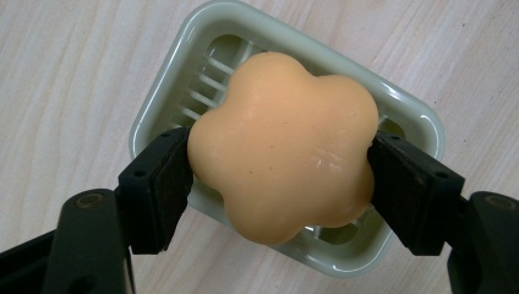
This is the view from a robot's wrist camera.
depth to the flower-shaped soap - 7.4 cm.
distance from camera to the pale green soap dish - 11.8 cm.
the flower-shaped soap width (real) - 6.0 cm.
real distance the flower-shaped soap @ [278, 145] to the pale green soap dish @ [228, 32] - 6.9 cm.
